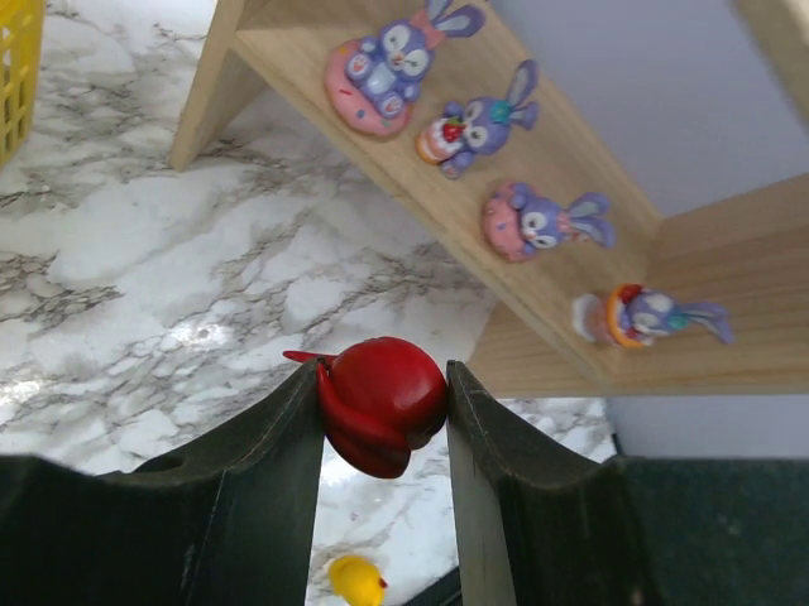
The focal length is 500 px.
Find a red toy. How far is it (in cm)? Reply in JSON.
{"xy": [379, 410], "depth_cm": 12.1}
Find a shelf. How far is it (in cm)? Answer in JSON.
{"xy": [285, 43], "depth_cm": 29.8}
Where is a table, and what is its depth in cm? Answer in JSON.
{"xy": [152, 240], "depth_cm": 44.0}
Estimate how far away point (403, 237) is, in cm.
58.7
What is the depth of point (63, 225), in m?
0.41
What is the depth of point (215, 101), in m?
0.37
